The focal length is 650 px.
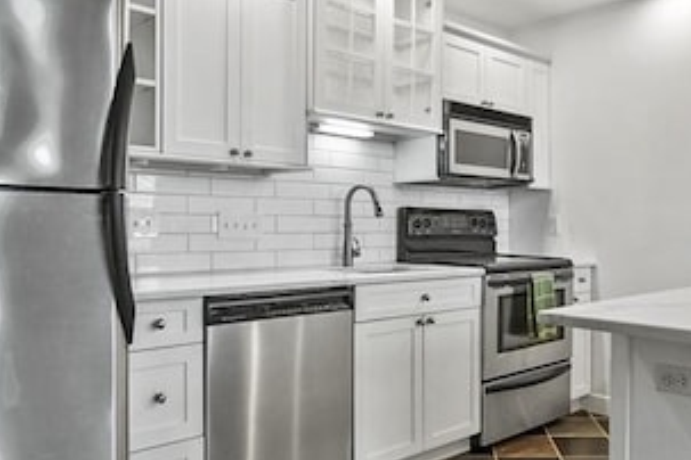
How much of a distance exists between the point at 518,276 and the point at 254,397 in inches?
59.9

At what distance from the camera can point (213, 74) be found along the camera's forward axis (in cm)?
267

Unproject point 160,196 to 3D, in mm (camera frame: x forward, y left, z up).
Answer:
(2833, 716, 134)

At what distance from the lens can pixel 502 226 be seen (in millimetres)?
4166

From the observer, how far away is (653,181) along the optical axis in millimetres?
3356

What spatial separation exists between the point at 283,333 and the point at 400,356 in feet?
1.97

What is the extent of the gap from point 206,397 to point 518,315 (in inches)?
64.8

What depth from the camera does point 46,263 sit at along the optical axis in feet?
5.89

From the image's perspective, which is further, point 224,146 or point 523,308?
point 523,308

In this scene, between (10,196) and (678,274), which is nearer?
(10,196)

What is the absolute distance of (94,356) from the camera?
1.86 meters

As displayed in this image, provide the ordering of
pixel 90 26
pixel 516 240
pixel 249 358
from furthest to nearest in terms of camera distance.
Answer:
pixel 516 240 > pixel 249 358 > pixel 90 26

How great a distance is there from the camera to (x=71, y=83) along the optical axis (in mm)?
1845

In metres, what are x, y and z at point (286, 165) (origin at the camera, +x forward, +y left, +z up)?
(2.85, 0.22, 0.27)

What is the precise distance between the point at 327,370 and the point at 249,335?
36 centimetres

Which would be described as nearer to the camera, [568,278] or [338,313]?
[338,313]

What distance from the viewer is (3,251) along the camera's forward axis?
174 cm

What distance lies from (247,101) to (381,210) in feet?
3.52

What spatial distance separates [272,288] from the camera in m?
2.39

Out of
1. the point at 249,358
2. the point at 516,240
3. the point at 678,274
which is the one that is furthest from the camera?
the point at 516,240

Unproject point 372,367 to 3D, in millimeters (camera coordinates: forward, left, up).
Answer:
(2708, -131, -567)

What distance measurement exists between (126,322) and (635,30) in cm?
304

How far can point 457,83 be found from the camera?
3524 millimetres
